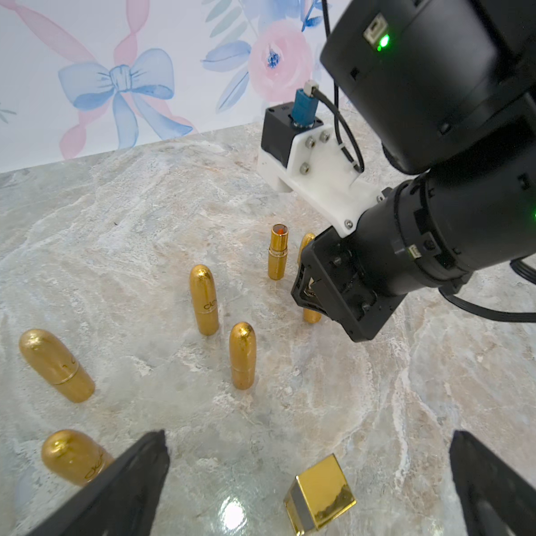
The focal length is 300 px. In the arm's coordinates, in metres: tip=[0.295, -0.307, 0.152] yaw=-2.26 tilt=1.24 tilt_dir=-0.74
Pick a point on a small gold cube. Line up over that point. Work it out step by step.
Small gold cube: pixel (320, 491)
Spot straight below the gripper: (280, 515)
Gap right in the image ≈ 0.015 m
Gap up in the image ≈ -0.001 m
Image right, in the arm's axes = (cos(yaw), sin(yaw)) = (cos(-2.26), sin(-2.26)) = (-0.636, -0.772)
Image up, in the arm's axes = (-sin(yaw), cos(yaw)) = (0.772, -0.636)
Move = gap right × image right + gap up × image up = 0.015 × (-0.636, -0.772) + (-0.001) × (0.772, -0.636) = (-0.010, -0.011) m
Goal = tip + move = (0.295, -0.307) + (-0.010, -0.011) = (0.285, -0.318) m
Distance to move = √((-0.010)² + (-0.011)²) = 0.015 m
Already lined up (within 0.02 m)? 0.015 < 0.02, so yes
